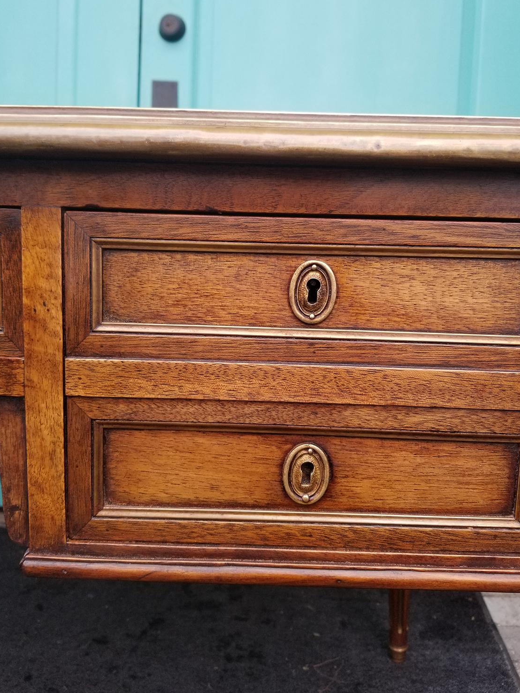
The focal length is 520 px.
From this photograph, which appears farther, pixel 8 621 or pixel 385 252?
pixel 8 621

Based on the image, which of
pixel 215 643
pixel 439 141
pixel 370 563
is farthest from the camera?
pixel 215 643

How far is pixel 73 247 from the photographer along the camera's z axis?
441 millimetres

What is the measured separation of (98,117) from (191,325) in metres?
0.19

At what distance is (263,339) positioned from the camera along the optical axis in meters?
0.45

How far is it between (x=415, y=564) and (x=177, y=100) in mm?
892

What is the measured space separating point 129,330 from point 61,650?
2.12 feet

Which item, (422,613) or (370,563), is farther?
(422,613)

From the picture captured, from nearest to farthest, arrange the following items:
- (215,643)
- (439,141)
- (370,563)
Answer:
(439,141), (370,563), (215,643)

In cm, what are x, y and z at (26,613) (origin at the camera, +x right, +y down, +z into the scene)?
(-40, 46, 90)

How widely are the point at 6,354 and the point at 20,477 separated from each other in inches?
4.5

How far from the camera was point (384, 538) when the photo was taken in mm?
468

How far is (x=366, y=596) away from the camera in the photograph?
1.01 m

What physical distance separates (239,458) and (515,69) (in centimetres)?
92

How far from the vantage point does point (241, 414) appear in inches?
17.9

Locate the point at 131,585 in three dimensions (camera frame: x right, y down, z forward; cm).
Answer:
(-25, 46, 101)

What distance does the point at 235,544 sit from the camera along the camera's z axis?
47 cm

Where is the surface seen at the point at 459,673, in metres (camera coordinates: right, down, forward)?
(0.31, 0.51, 0.81)

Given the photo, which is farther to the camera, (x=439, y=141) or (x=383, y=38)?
(x=383, y=38)

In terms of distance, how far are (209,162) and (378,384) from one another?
0.23 m

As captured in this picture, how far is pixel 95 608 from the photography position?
928 mm

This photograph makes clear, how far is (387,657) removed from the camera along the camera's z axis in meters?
0.84

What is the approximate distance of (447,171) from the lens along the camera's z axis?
42cm
